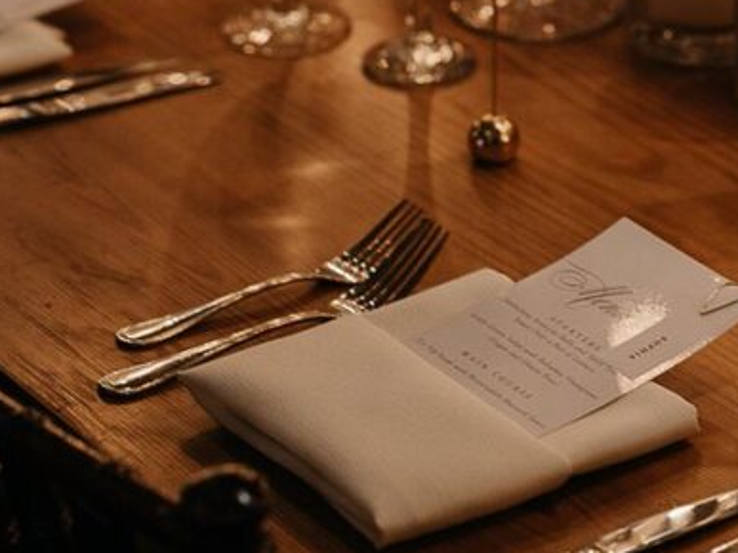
measured depth of the folded white napkin at 412,420:
5.1 feet
